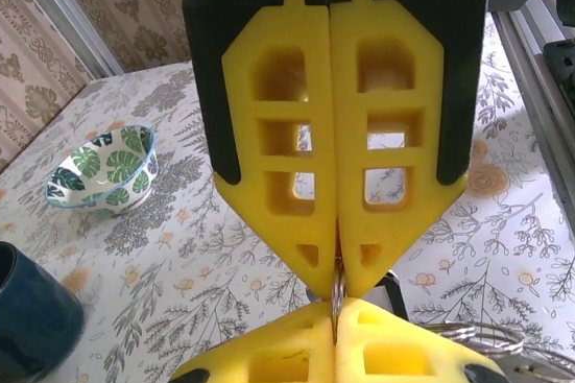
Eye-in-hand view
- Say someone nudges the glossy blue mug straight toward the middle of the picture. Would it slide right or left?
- right
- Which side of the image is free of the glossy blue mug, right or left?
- right
